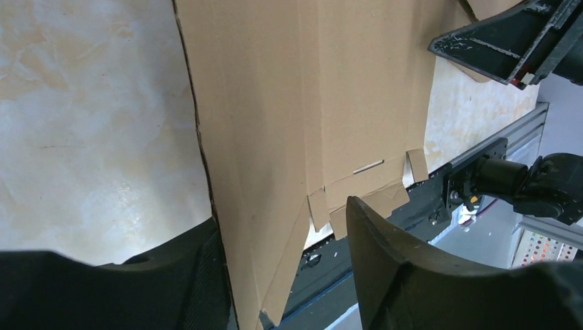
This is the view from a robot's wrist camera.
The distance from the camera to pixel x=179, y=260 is 7.2 cm.
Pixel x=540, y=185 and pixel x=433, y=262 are 44.2 cm apart.
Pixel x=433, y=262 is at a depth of 6.7 cm.
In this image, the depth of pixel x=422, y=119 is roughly 36.5 cm.
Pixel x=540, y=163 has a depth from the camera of 42.4 cm.
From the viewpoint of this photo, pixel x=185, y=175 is 20.9 cm away.
